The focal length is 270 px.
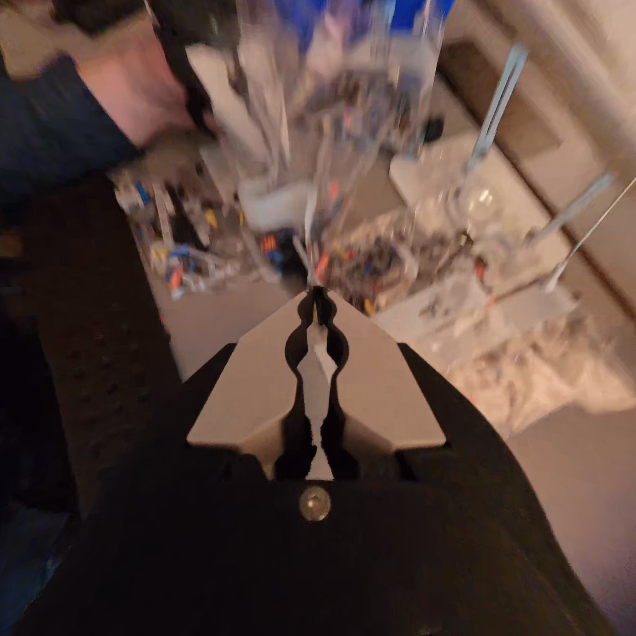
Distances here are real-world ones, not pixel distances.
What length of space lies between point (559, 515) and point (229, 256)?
427 mm

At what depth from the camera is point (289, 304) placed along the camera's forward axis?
0.117 metres

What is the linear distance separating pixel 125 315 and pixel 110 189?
0.508 feet

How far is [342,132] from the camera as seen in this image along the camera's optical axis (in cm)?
36.2

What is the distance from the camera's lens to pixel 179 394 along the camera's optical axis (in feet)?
0.245

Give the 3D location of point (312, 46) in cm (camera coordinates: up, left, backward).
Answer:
(36.5, 0.7, -35.9)

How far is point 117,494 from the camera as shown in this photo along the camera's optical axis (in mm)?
54

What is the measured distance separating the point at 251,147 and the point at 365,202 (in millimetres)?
169

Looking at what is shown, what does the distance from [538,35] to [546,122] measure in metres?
0.311

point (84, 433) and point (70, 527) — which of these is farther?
point (70, 527)

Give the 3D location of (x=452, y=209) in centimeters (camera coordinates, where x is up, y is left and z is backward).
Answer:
(14.0, -17.4, -34.4)

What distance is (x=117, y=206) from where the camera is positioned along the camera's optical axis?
0.294 metres

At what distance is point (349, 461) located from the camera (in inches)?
9.93

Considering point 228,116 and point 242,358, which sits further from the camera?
point 228,116

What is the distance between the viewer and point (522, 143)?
1.316 feet

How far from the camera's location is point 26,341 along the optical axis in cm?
36.5

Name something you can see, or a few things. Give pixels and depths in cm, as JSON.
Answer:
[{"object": "bag", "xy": [344, 103], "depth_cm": 36.1}]

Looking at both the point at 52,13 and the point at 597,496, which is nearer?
the point at 597,496
